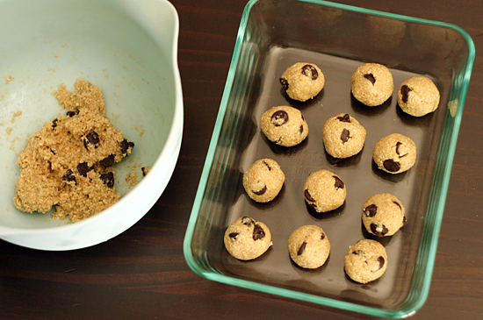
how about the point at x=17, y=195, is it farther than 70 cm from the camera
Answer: Nope.
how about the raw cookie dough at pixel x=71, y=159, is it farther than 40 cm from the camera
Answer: Yep.
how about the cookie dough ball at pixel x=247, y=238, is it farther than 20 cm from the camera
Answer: Yep.
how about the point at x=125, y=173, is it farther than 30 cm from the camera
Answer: Yep.
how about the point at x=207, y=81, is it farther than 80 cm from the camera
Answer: Nope.
